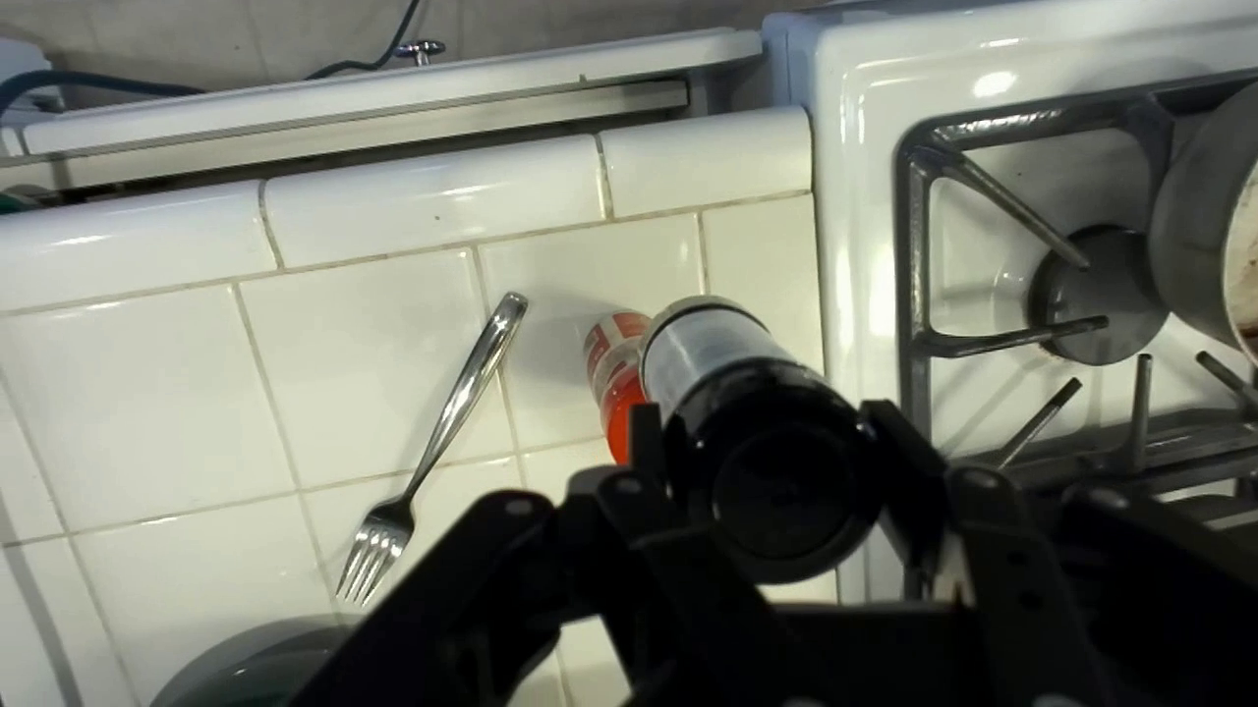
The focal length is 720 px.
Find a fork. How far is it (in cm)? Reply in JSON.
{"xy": [452, 423], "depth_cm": 36.2}
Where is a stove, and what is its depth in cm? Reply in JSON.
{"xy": [855, 226], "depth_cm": 37.5}
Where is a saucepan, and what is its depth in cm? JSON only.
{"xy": [1194, 236], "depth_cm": 34.0}
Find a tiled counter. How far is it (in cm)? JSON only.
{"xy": [364, 364], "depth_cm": 35.4}
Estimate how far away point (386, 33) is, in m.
1.136
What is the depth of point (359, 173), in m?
0.336
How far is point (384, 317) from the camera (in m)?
0.350
